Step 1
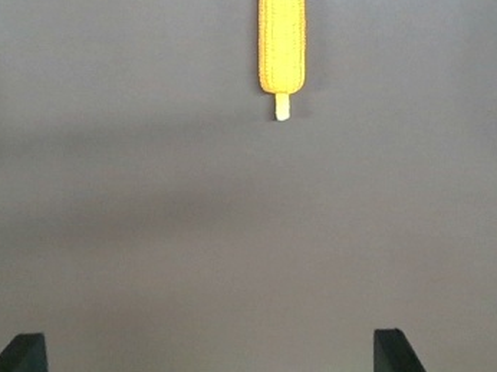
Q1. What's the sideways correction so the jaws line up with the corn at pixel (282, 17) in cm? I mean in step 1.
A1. 4.8 to the right

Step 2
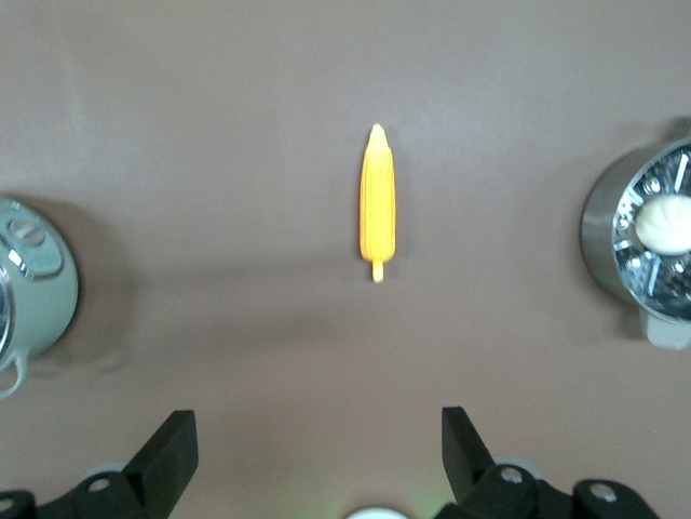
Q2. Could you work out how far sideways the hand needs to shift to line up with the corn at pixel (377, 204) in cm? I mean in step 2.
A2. 5.3 to the right

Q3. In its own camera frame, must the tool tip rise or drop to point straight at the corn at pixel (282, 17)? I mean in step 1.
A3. up

